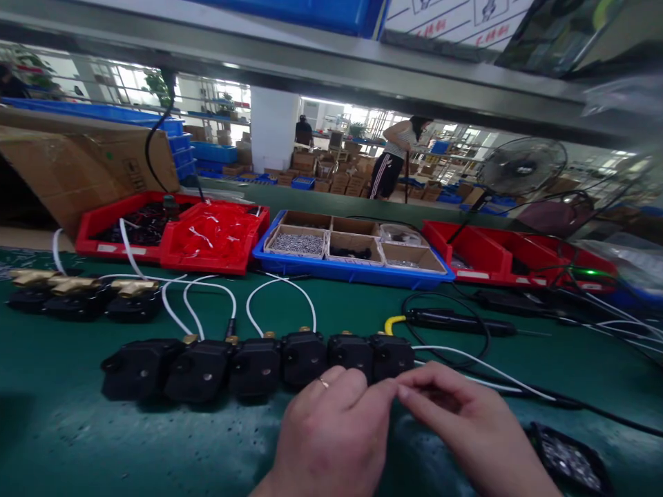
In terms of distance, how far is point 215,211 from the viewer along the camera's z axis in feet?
1.555

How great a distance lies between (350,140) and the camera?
5.214m

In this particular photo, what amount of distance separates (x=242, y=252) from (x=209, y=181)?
81.4cm

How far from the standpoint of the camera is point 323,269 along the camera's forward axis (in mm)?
456

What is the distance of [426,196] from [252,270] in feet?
12.801

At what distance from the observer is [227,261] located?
418 mm

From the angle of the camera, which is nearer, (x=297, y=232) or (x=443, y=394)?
(x=443, y=394)

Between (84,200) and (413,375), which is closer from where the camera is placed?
(413,375)

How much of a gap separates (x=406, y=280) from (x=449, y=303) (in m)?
0.100

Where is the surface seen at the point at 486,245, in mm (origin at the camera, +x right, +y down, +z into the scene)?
(426, -11, 608)

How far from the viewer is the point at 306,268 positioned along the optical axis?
0.458 metres

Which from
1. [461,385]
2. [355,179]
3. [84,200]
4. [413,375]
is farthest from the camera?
[355,179]

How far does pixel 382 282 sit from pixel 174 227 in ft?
1.475

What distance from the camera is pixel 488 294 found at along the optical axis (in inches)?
20.35

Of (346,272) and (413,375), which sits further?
(346,272)

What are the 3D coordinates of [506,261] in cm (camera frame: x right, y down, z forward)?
(43.7, 4.4, 55.4)

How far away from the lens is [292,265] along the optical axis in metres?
0.458

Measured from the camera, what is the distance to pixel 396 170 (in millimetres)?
2549

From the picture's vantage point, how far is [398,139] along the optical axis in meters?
2.039

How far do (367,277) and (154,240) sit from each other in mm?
454

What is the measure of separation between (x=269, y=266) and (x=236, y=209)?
0.631ft

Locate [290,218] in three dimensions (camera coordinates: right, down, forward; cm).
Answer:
(-12.5, -11.7, 64.5)

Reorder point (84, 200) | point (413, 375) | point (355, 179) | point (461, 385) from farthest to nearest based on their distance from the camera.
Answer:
point (355, 179)
point (84, 200)
point (413, 375)
point (461, 385)
